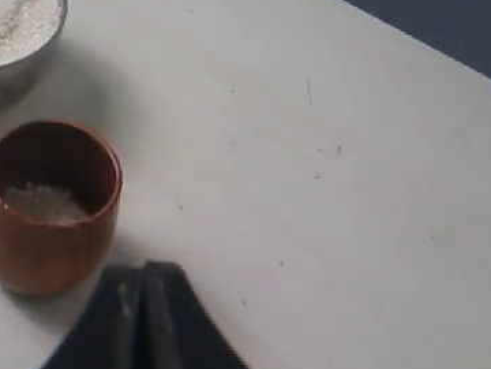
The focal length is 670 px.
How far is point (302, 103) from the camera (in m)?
0.519
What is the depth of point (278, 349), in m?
0.382
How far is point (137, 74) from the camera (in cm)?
49.5
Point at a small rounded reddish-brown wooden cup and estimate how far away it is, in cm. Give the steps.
Location: (38, 258)
Opposite edges: (28, 294), (63, 122)
Size in pixels = √((63 − 28)² + (294 − 122)²) = 176 px
Actual size ≈ 8.9 cm
Depth = focal length × actual size ÷ size in pixels = 670 × 8.9 ÷ 176 = 33.9 cm
